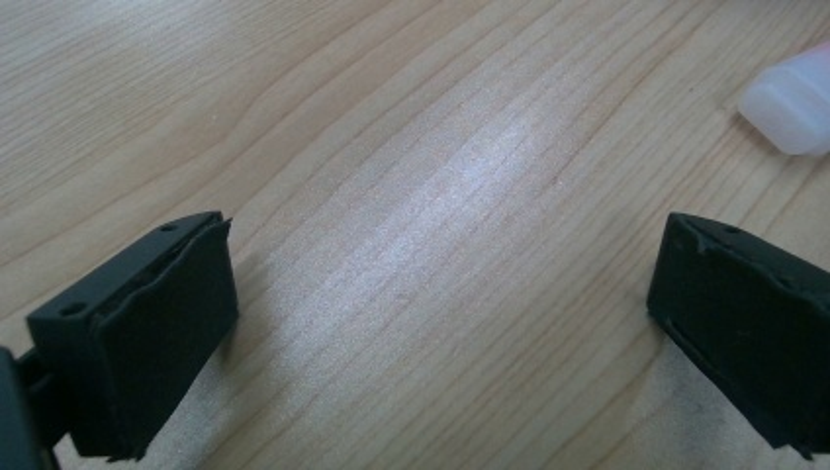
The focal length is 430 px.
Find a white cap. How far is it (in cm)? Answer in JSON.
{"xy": [795, 94], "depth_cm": 10.4}
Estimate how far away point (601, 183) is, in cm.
11.0
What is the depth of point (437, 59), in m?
0.125
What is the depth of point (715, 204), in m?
0.108
